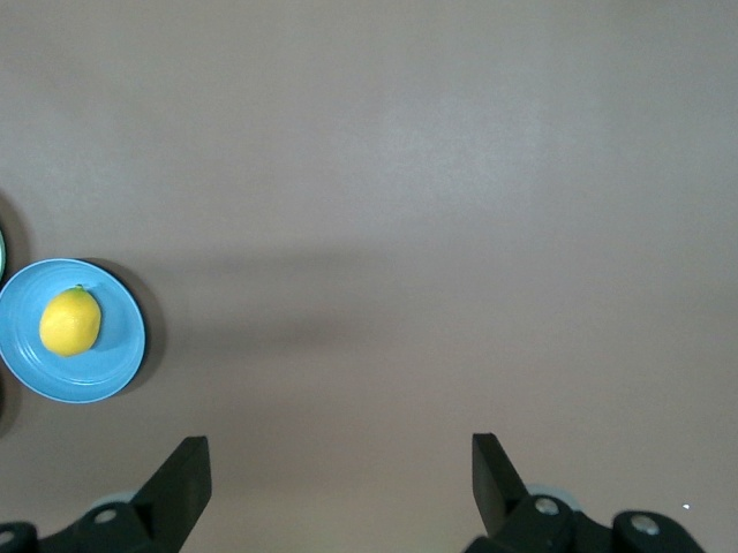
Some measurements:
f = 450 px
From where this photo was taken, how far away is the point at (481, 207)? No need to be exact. 57 centimeters
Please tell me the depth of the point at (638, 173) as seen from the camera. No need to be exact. 56 centimeters
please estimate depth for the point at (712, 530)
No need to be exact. 64 centimeters
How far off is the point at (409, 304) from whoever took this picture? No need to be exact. 59 centimeters
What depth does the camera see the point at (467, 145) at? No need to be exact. 56 centimeters
